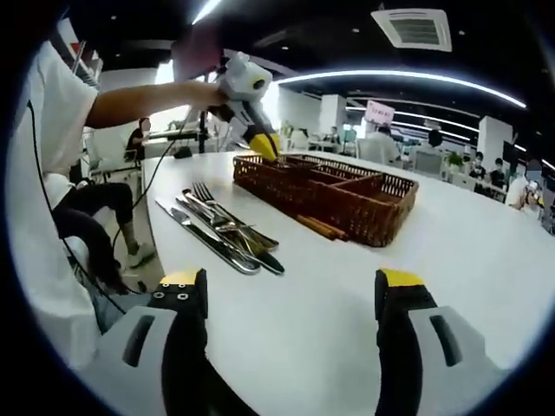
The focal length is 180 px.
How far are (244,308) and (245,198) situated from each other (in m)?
0.221

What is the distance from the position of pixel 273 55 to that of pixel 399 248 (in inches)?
171.03

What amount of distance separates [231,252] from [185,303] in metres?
0.095

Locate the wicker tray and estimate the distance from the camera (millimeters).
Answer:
(347, 195), 208 millimeters

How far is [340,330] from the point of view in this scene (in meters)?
0.091

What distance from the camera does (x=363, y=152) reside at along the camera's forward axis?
7.080 feet

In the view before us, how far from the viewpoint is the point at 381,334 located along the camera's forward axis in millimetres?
60

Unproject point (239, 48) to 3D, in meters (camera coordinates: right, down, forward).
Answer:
(-0.984, -3.044, 2.895)

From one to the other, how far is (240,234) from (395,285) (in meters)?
0.158

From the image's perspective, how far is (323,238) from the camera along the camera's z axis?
0.681ft

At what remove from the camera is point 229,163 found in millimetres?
607

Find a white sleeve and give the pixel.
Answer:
(43,156)

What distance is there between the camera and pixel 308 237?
0.675 ft

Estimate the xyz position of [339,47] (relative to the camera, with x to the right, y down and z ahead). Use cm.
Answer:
(93.9, -259.8, 239.7)

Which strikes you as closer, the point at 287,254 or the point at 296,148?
the point at 287,254

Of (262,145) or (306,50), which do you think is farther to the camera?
(306,50)

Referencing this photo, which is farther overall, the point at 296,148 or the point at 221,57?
the point at 296,148

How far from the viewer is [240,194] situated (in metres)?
0.323

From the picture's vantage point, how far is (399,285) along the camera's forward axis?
0.077 m
